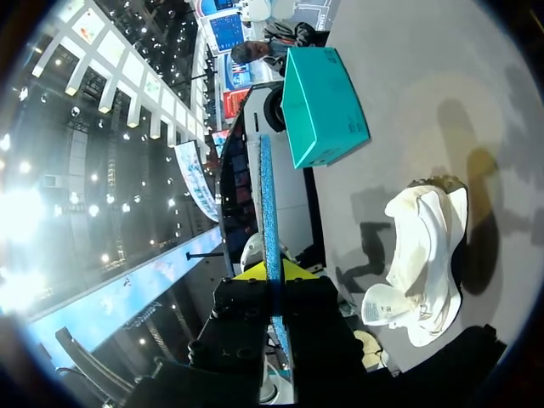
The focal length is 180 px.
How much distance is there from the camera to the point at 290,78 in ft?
1.712

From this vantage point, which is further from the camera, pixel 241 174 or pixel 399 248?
pixel 241 174

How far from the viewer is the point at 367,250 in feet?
1.545

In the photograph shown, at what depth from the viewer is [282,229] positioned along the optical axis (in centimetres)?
266.2

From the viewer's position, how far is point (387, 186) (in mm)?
344

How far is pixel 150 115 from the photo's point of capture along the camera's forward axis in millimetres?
5041

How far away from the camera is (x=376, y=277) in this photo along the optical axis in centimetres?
41.7

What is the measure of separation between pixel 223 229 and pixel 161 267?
4112 millimetres

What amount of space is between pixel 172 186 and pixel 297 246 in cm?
561.0

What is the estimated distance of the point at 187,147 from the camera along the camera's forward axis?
6178 mm

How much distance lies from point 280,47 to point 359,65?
1.036 meters

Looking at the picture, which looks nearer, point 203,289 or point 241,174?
point 241,174

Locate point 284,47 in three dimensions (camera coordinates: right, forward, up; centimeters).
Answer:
(6.0, 97.9, 107.7)

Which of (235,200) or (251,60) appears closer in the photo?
(251,60)

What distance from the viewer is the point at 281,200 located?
2680mm

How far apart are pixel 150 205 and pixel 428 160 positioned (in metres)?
6.620

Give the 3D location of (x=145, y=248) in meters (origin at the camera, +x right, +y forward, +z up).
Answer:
(-4.213, 4.541, -1.711)

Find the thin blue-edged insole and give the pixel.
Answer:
[268, 212]
